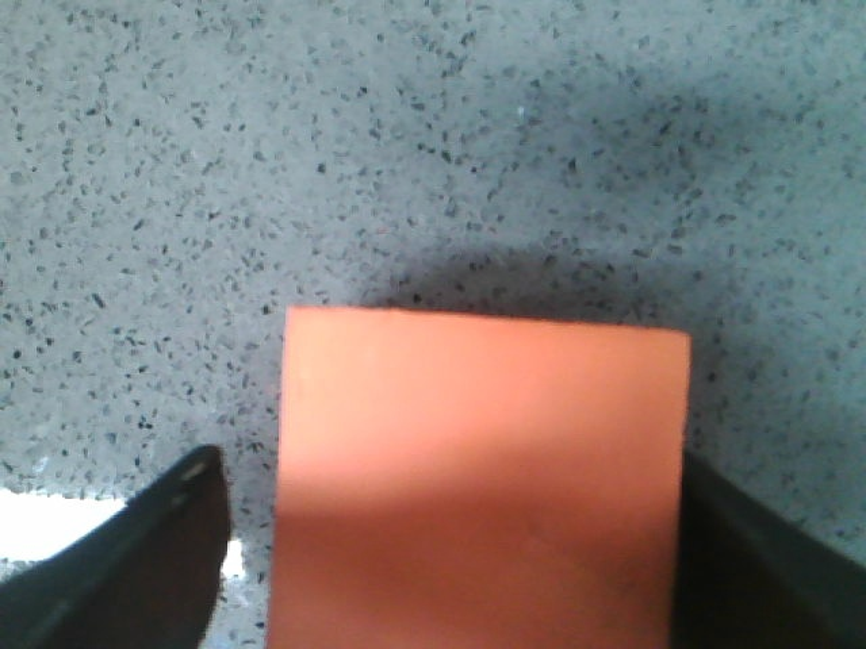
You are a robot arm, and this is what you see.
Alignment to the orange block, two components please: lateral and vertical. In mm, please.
4 millimetres right / 14 millimetres up
